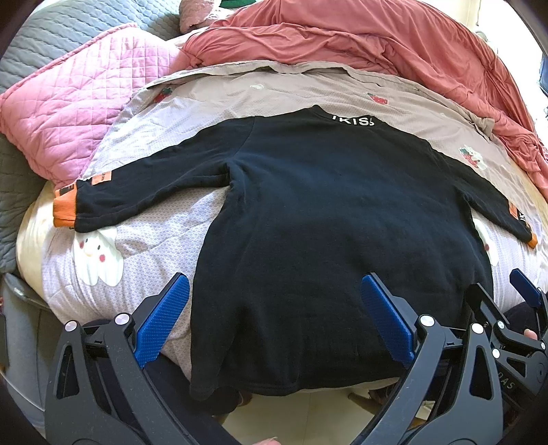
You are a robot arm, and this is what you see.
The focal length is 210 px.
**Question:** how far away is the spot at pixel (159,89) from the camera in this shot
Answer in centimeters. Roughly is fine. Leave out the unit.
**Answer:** 43

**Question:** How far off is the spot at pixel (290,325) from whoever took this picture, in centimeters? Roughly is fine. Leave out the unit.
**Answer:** 18

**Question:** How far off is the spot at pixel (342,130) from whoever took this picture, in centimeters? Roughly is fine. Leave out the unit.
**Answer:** 34

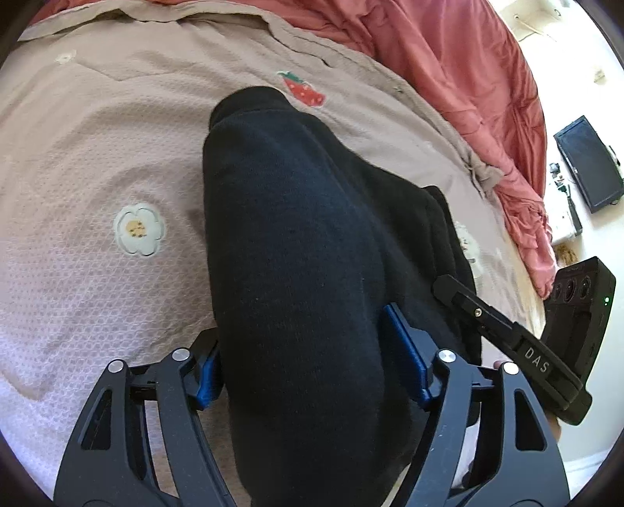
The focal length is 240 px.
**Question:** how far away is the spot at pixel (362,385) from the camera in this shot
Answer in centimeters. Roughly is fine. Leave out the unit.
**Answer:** 8

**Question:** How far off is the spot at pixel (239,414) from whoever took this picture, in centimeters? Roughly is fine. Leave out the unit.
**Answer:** 7

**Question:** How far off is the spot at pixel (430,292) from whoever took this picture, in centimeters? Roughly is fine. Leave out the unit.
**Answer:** 14

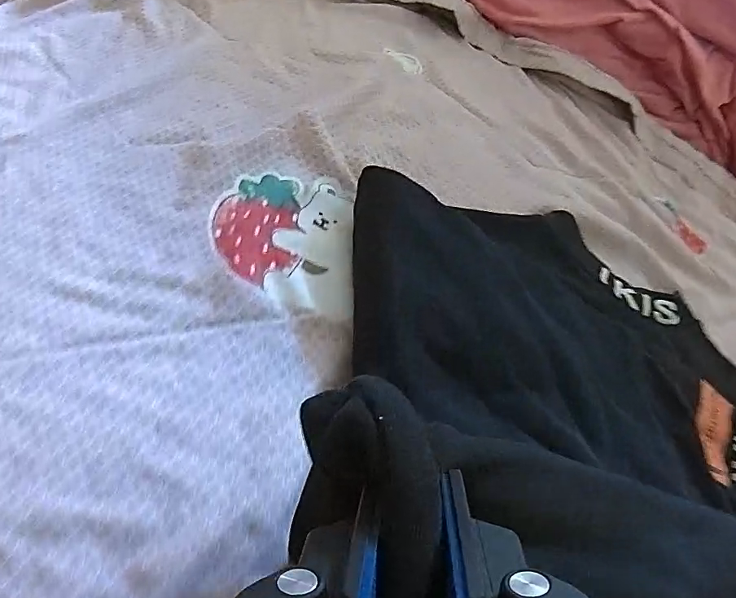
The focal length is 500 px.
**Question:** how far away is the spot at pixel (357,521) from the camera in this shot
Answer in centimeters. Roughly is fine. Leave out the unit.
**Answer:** 9

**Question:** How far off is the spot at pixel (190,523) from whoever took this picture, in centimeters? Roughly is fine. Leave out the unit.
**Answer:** 15

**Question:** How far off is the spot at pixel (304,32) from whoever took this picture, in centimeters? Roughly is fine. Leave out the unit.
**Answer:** 34

